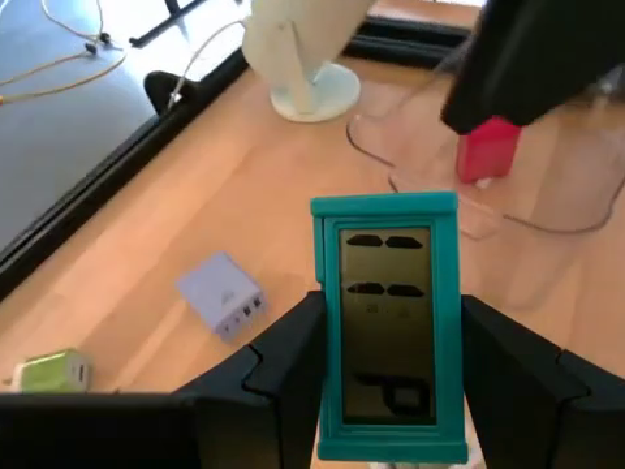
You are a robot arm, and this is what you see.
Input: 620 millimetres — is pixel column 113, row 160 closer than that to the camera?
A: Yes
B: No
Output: A
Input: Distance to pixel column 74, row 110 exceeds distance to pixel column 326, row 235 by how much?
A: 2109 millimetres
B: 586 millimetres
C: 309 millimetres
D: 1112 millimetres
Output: A
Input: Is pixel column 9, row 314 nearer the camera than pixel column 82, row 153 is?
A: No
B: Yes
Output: B
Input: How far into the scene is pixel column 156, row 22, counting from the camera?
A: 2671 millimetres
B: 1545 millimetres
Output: A
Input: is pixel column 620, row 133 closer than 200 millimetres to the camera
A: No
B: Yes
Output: A
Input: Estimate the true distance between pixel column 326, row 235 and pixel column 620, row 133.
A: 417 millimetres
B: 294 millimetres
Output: A
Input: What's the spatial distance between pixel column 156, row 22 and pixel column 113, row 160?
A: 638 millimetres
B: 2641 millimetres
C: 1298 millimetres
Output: B
